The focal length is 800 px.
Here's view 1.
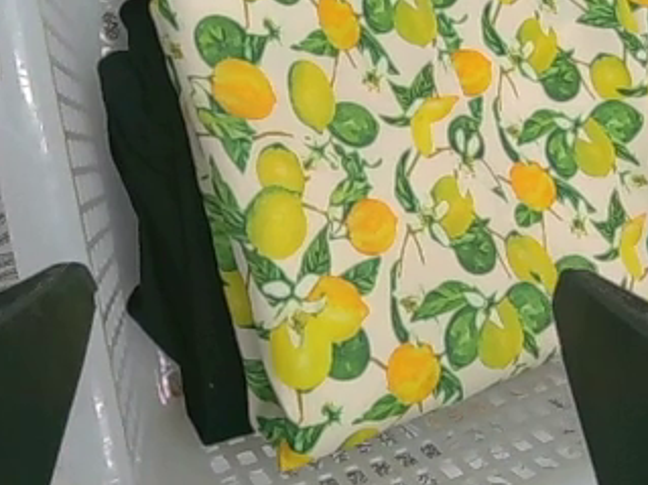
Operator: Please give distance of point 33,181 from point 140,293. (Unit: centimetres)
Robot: My estimate is 9.2 cm.
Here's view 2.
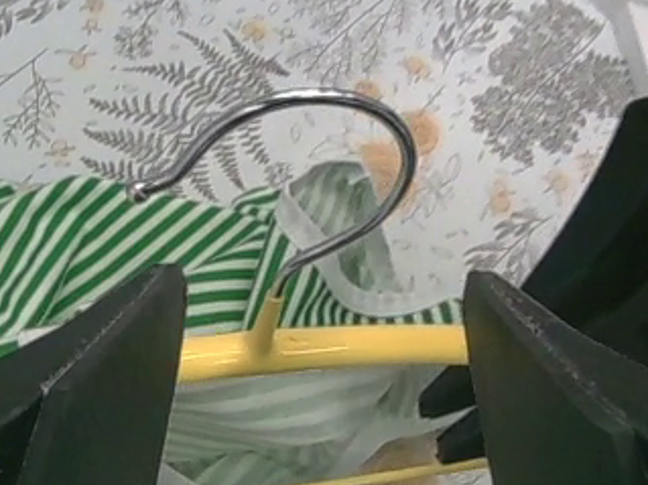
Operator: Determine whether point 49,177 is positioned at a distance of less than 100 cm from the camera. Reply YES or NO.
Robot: YES
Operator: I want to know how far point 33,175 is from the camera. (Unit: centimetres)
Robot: Roughly 42.1 cm.
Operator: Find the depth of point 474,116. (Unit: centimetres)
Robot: The camera is 51.1 cm from point 474,116.
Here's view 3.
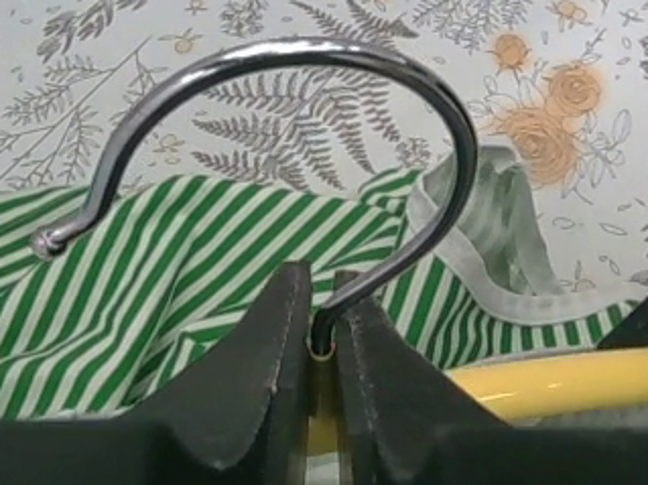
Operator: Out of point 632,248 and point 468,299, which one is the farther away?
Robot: I'd go with point 632,248.
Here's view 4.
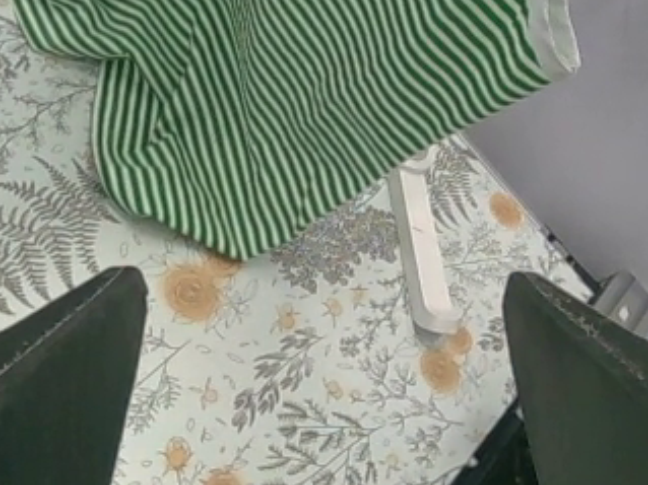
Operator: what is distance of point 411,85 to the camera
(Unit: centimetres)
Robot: That's 46.7 cm.
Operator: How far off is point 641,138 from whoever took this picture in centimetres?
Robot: The depth is 76.2 cm.
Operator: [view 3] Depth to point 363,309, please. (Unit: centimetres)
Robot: It's roughly 12.2 cm from the lens.
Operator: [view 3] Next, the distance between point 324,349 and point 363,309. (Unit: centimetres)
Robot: The distance is about 1.0 cm.
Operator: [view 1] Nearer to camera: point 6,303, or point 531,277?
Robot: Point 6,303 is nearer the lens.
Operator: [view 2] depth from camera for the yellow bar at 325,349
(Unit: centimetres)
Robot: It's roughly 19.9 cm from the lens.
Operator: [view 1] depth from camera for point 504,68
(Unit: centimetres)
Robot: The camera is 33.4 cm from point 504,68.
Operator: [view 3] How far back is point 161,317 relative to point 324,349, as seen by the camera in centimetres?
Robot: I'd say 19.5 cm.
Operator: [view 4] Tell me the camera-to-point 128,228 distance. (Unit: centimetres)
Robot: I'd say 58.4 cm.
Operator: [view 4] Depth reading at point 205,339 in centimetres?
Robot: I'd estimate 57.2 cm.
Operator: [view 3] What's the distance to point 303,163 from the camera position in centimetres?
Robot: Somewhere near 39.3 cm.
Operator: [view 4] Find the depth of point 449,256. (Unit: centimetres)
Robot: It's roughly 73.6 cm from the lens.
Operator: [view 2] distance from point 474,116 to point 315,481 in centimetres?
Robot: Around 27.0 cm.
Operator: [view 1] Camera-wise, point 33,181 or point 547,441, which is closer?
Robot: Point 33,181.
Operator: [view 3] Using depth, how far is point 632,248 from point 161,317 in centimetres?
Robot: 22.5 cm
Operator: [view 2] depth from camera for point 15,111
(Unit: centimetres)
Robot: 43.1 cm from the camera.
